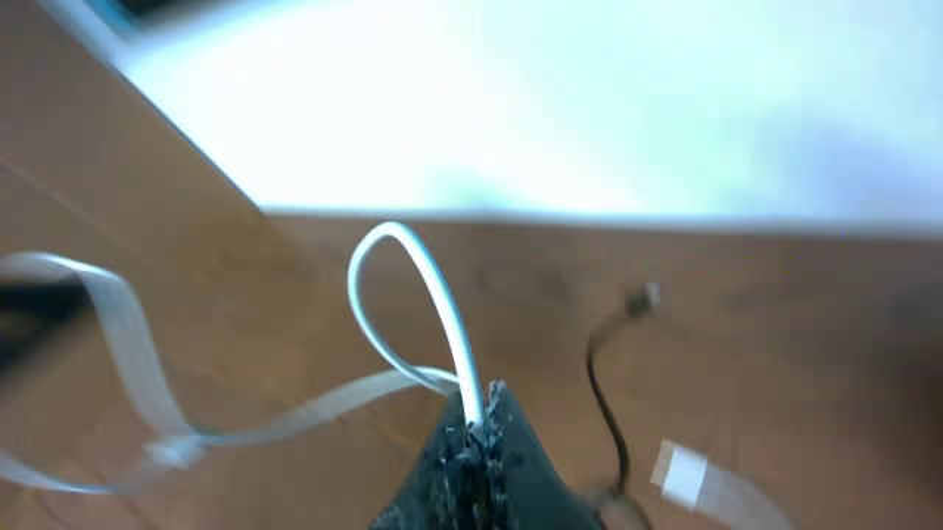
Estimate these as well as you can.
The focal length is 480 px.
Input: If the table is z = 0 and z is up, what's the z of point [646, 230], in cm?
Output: 0.0
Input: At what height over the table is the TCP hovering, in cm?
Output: 37.9
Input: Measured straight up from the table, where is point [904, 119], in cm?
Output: 11.6
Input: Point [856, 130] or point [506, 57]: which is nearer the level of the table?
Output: point [856, 130]
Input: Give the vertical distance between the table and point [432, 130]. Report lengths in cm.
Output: 14.4
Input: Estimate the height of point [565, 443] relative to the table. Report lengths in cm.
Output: 0.0
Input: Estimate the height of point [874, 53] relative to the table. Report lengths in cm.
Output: 18.1
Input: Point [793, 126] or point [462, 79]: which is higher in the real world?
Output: point [462, 79]
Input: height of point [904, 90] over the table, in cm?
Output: 14.5
